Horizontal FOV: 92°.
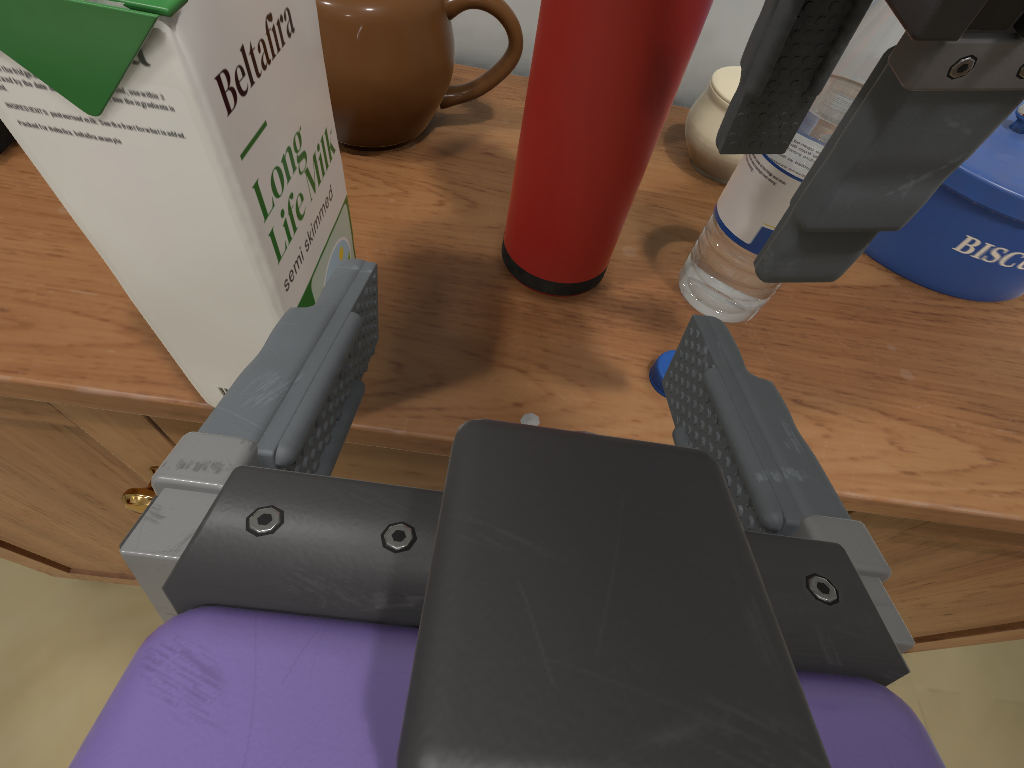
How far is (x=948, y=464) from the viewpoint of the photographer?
0.311 meters

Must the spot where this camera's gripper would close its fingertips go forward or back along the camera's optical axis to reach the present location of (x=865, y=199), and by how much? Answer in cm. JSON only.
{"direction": "back", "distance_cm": 1.9}

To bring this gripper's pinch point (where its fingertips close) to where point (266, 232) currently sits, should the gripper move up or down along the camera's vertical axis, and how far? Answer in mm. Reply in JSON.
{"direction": "up", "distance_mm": 32}

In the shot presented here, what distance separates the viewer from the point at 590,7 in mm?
205

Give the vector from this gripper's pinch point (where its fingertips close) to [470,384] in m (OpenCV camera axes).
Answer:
(-0.030, 0.018, 0.137)

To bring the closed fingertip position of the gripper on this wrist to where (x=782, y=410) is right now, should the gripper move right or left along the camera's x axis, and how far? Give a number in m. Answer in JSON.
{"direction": "right", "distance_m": 0.059}

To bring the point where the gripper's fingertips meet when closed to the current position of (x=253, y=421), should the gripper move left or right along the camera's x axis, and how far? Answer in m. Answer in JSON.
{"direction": "left", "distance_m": 0.053}

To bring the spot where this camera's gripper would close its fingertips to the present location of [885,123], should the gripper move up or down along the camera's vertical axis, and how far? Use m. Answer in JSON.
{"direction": "up", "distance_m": 0.044}

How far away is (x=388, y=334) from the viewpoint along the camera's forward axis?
305 mm

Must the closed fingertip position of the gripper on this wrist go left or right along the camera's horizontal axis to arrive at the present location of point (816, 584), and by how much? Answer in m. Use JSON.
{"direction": "right", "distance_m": 0.038}

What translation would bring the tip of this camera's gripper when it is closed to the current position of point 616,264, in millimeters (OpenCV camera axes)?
(72, -71, 212)

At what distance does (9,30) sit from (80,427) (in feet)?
0.967

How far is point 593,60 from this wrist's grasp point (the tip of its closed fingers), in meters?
0.142

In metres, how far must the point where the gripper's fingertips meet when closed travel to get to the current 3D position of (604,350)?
0.174

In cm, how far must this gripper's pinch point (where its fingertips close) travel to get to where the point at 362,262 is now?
5.3

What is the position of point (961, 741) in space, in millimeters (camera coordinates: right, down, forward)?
(865, 688, 957)

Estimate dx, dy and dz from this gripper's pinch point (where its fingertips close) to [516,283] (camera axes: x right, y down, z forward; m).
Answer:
(-0.003, -0.051, 0.187)

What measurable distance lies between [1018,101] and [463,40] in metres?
0.502

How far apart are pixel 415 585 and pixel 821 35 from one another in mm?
212

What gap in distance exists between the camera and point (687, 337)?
0.153 metres
